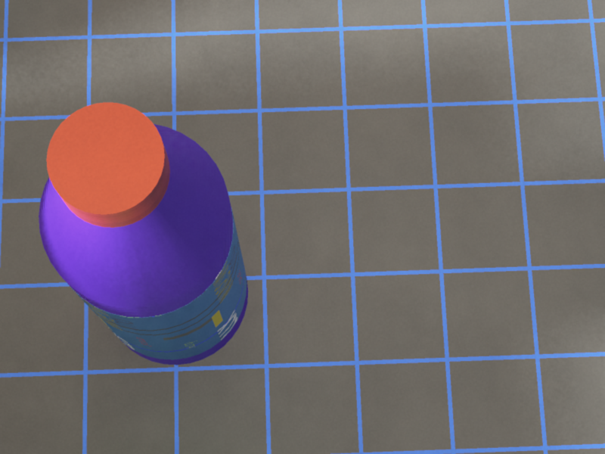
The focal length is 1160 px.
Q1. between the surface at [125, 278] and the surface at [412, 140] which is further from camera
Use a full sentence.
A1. In this photo, of the surface at [125, 278] and the surface at [412, 140], the more distant one is the surface at [412, 140].

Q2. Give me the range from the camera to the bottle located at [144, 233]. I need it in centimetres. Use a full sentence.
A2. In camera coordinates, the bottle located at [144, 233] has a depth of 31.6 cm.

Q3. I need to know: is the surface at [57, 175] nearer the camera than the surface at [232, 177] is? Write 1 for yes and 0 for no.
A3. 1

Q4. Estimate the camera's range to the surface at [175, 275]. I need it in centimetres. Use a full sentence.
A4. Seen from the camera, the surface at [175, 275] lies at a depth of 33.4 cm.

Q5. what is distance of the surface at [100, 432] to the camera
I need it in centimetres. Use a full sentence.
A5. By my estimate, the surface at [100, 432] is 45.0 cm from the camera.

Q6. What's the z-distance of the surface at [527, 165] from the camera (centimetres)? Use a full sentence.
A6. From the viewpoint of this photo, the surface at [527, 165] is 47.8 cm away.

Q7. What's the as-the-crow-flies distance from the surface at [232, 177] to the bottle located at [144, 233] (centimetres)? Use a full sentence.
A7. Measured point to point, the surface at [232, 177] and the bottle located at [144, 233] are 16.2 cm apart.

